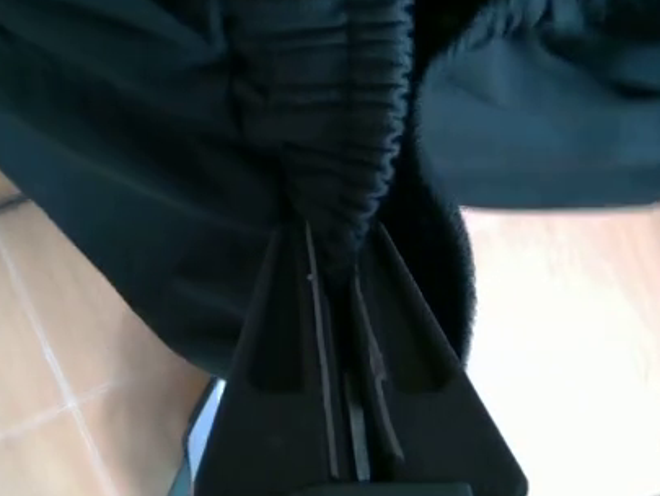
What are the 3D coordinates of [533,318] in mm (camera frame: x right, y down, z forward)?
(515, 181, 1405)

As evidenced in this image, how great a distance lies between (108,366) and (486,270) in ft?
3.071

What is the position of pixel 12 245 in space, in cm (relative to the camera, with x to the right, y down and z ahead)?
(-70.6, -0.6, 113.1)

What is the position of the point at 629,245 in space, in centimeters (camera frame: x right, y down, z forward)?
(78.7, -0.6, 147.2)

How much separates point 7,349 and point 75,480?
12.67 inches

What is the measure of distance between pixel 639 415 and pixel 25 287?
156.6 cm

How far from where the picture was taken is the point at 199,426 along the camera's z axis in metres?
0.930

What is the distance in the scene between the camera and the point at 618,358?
57.34 inches

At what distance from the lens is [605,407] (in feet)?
4.733

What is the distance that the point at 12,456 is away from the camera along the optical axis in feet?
3.565

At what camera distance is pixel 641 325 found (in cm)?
147.5

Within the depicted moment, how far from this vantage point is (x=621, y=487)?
1444 mm

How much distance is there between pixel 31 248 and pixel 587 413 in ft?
4.675

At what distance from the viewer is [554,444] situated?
1.405 meters

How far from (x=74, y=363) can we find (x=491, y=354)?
99.8cm

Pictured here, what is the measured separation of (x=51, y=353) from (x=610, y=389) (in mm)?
1388

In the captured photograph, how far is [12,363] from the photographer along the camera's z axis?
43.73 inches

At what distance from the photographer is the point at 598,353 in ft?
4.739
